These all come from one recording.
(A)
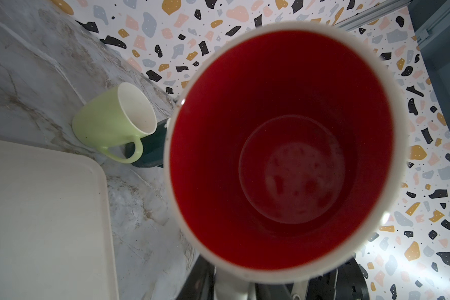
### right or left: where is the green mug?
left

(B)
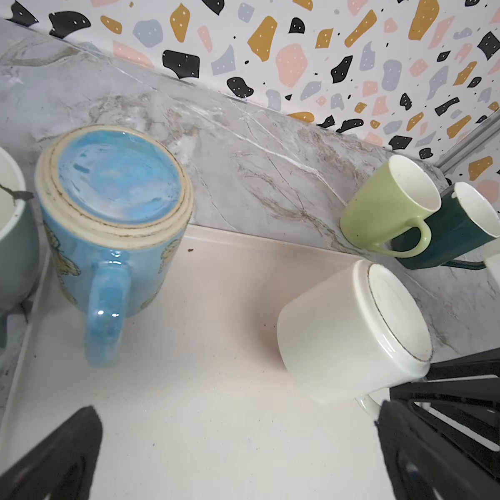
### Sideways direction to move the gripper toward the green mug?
right

